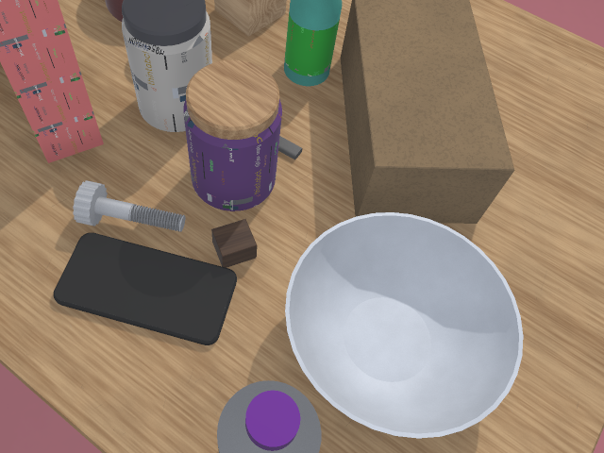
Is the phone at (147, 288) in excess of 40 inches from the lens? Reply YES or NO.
NO

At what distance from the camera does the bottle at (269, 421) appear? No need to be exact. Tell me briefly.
The depth at the bottle at (269, 421) is 12 inches.

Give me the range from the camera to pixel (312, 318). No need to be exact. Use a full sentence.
The distance from the camera to pixel (312, 318) comes out to 19 inches.

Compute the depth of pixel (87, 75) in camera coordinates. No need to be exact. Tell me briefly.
The depth of pixel (87, 75) is 24 inches.

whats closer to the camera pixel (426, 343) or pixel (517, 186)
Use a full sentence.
Comparing how far pixel (426, 343) and pixel (517, 186) are from the camera, the nearer is pixel (426, 343).

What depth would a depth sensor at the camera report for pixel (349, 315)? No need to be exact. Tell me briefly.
The distance from the camera to pixel (349, 315) is 19 inches.

